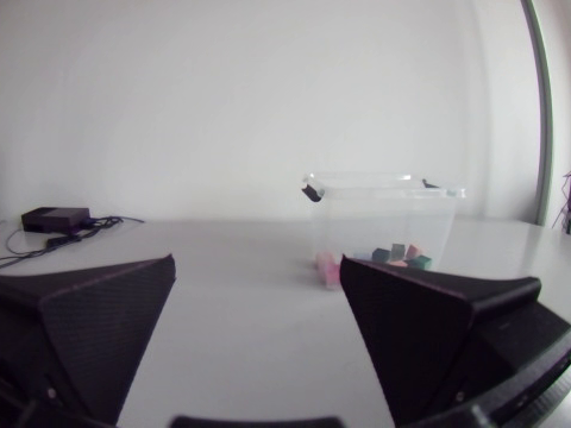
What's the depth to point column 446, row 251?
1. 0.31 m
2. 1.07 m
3. 0.58 m
Answer: 3. 0.58 m
Tell me if the container at pixel column 383, row 222 is beyond 1 m from the camera.
1. Yes
2. No
Answer: 2. No
Need the closer of point column 248, row 332 and point column 317, row 44 to the camera.
1. point column 317, row 44
2. point column 248, row 332
Answer: 2. point column 248, row 332
Estimate how far from the lens point column 48, row 209 is.
1. 0.44 m
2. 0.94 m
3. 0.30 m
4. 0.64 m
Answer: 4. 0.64 m
What is the depth value of point column 334, row 168?
1. 0.41 m
2. 0.80 m
Answer: 2. 0.80 m
Measure the straight-line distance from point column 446, row 251 to the container at pixel column 383, row 222.
1. 0.31 m
2. 0.68 m
Answer: 1. 0.31 m
Which sits in front relative to the camera, point column 249, row 36 or point column 358, row 253?
1. point column 249, row 36
2. point column 358, row 253
Answer: 2. point column 358, row 253
